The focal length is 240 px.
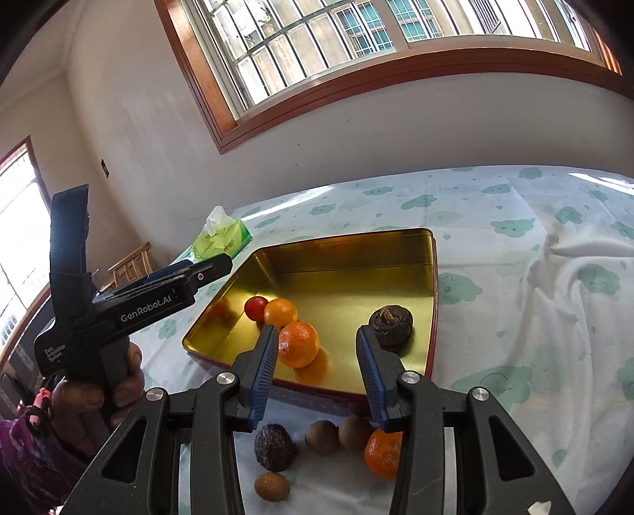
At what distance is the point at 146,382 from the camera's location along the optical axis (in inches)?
10.23

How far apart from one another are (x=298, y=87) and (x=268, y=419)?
88.4cm

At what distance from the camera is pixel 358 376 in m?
0.186

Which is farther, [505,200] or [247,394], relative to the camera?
[505,200]

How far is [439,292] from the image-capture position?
219 mm

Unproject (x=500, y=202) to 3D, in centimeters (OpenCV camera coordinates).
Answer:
(28.8, -10.4, 29.0)

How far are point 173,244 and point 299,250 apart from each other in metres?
1.769

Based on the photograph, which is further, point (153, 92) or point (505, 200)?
point (153, 92)

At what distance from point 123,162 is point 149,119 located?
0.726 m

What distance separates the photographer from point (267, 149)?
30.28 inches

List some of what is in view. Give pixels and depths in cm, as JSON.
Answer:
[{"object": "gold tin tray", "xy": [349, 254], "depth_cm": 28.7}, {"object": "mandarin", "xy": [299, 344], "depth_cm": 19.7}, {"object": "red tomato", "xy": [256, 308], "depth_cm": 27.1}, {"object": "green tissue pack", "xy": [222, 240], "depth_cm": 45.7}, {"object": "dark wrinkled fruit", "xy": [391, 326], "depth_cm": 18.4}]

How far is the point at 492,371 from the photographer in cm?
13.4

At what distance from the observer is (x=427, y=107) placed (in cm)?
45.9

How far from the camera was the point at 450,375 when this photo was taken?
150mm

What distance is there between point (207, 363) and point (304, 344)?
10.0cm

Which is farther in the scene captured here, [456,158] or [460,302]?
[456,158]

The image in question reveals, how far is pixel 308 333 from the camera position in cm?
20.3

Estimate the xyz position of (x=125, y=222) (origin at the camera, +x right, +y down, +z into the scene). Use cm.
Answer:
(-217.9, -53.7, 212.1)
